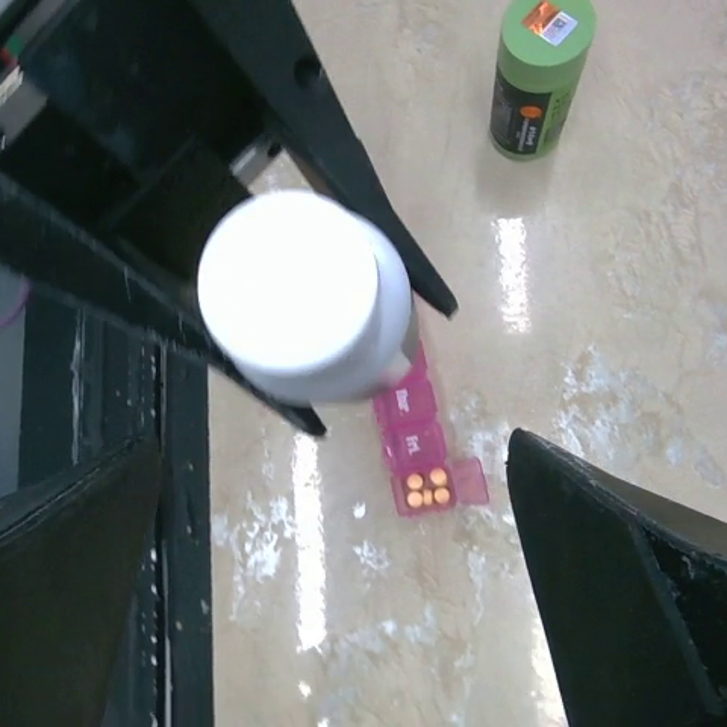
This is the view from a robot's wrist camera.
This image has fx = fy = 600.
### How far are you from the round white cap? Measure from the fingertips.
around 1.8 in

